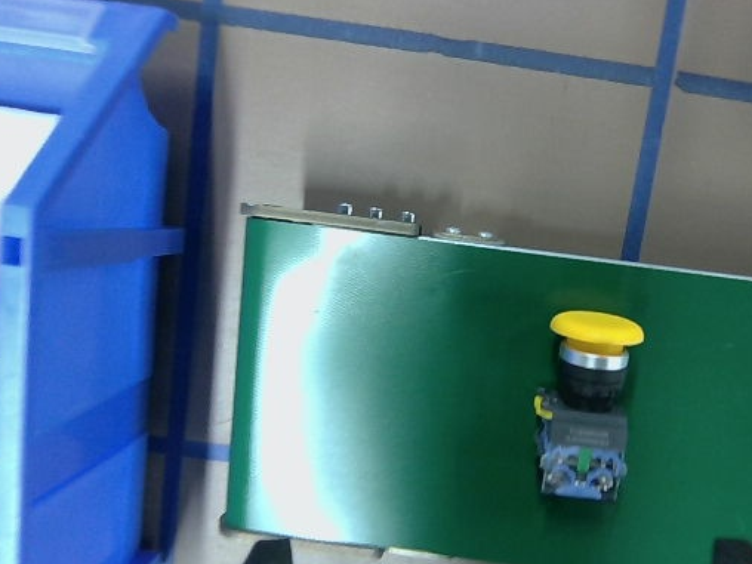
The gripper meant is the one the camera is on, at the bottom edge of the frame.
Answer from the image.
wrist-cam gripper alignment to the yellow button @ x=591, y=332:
Right 5 cm; up 3 cm
